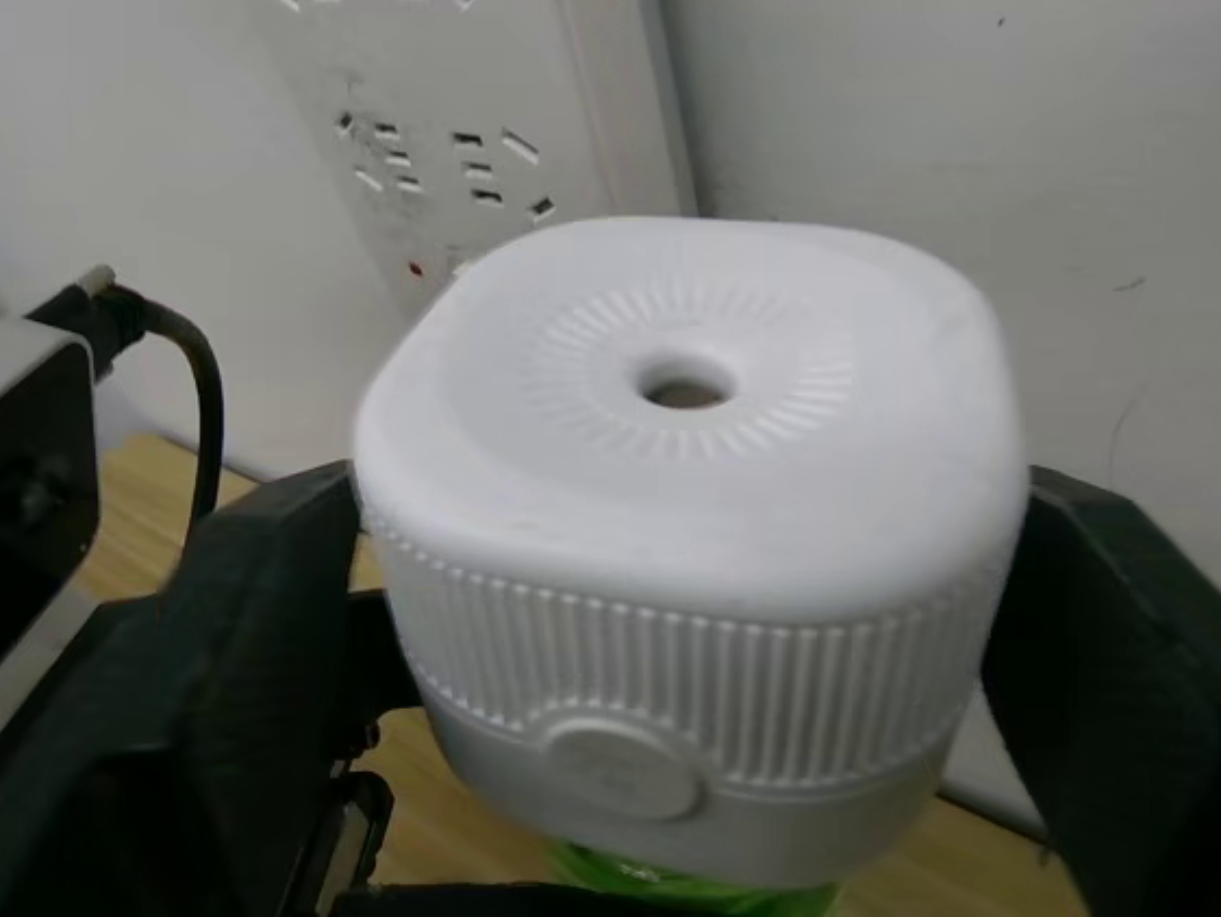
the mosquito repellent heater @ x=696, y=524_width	5.4 cm
